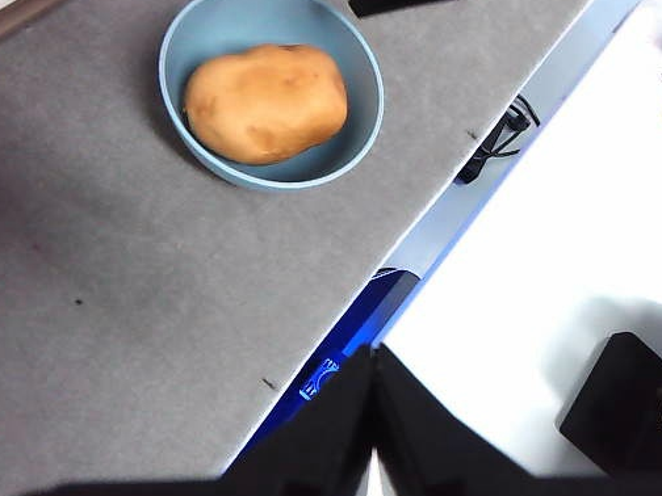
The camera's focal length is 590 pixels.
Question: Tell me how far into the scene the black block at (624,412) sits, measured from the camera.
Answer: ~385 millimetres

Question: Tell me how far into the scene the spot at (322,290) sits, measured from the camera.
Answer: ~359 millimetres

Question: Tell me how far into the scene the spot at (581,320) sits, measured from the camera.
Answer: ~407 millimetres

Question: Tell me how far into the scene the spot at (293,364) sits, measured from the camera.
Answer: ~344 millimetres

Question: Tell me how far into the scene the spot at (604,269) sits, measured from the camera.
Answer: ~422 millimetres

